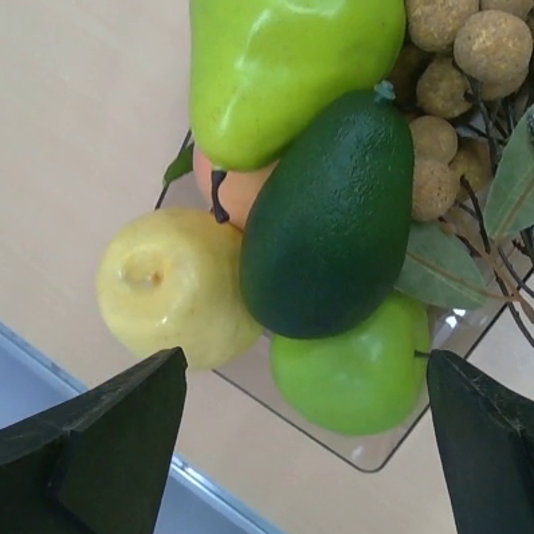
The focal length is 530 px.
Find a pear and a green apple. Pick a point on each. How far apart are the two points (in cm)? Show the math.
Pear: at (282, 52), depth ≈ 16.5 cm
Green apple: at (349, 375), depth ≈ 22.7 cm
Difference in the image plane ≈ 11.3 cm
Depth difference = 22.7 - 16.5 = 6.2 cm
Total distance = sqrt(difference in the image plane^2 + depth difference^2) = sqrt(11.3^2 + 6.2^2) = 12.9 cm
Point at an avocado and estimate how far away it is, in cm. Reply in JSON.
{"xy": [329, 220], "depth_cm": 16.8}
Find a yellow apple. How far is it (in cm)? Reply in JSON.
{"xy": [168, 287], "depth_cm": 20.6}
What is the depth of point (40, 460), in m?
0.076
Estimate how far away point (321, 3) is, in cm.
16.1
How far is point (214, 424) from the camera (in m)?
0.348
